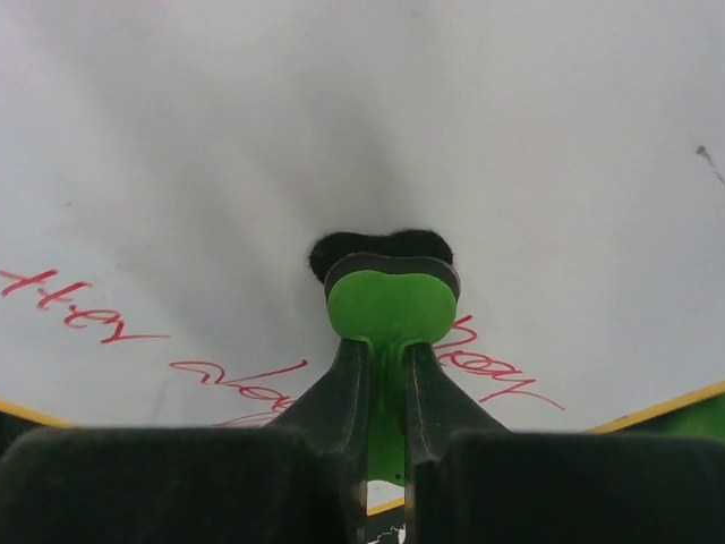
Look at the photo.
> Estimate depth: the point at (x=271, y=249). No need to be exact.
13 centimeters
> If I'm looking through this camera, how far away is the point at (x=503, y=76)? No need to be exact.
10 centimeters
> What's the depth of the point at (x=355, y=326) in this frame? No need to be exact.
12 centimeters
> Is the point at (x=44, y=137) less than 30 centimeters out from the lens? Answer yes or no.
yes
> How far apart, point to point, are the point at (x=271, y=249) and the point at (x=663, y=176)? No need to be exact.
10 centimeters
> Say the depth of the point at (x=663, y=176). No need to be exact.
11 centimeters
